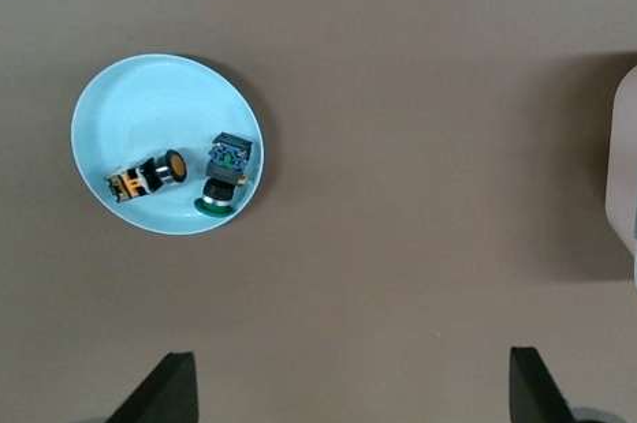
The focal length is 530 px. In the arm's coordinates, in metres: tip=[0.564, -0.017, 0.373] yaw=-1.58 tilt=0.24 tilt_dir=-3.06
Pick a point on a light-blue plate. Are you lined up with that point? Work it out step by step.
Light-blue plate: at (146, 105)
Spot straight below the gripper: (370, 98)
Offset right in the image: about -0.221 m
Offset up in the image: about -0.003 m
Image right, in the arm's axes = (cos(yaw), sin(yaw)) = (cos(-1.58), sin(-1.58)) = (-0.009, -1.000)
Image up, in the arm's axes = (-sin(yaw), cos(yaw)) = (1.000, -0.009)
Move = offset right * image right + offset up * image up = -0.221 * (-0.009, -1.000) + (-0.003) * (1.000, -0.009) = (-0.001, 0.221) m
New position = tip + move = (0.564, -0.017) + (-0.001, 0.221) = (0.563, 0.204) m
Distance to move = sqrt((-0.001)^2 + 0.221^2) = 0.221 m
Lined up (within 0.02 m)? 0.221 >= 0.02, so no
